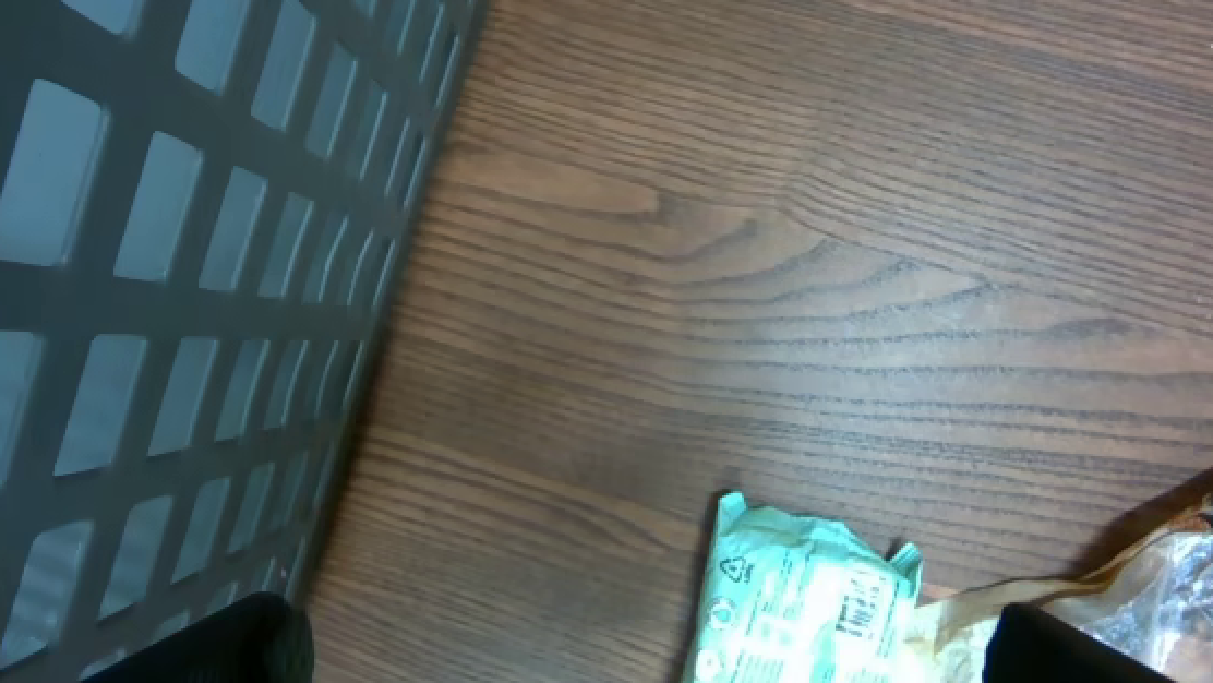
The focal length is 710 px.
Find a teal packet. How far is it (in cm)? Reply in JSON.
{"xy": [806, 603], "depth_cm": 25.7}
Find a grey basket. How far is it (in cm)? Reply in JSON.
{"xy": [190, 134], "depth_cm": 13.0}
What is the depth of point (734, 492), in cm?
27.8
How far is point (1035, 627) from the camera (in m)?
0.085
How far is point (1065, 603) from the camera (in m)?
0.256
